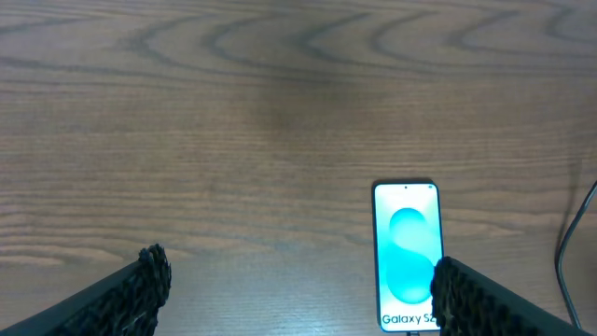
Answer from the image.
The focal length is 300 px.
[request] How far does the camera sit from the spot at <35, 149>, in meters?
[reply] 0.336 m
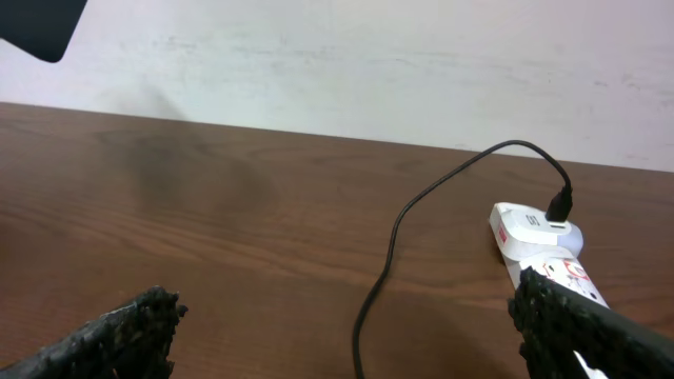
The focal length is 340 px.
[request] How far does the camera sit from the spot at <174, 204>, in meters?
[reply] 0.425 m
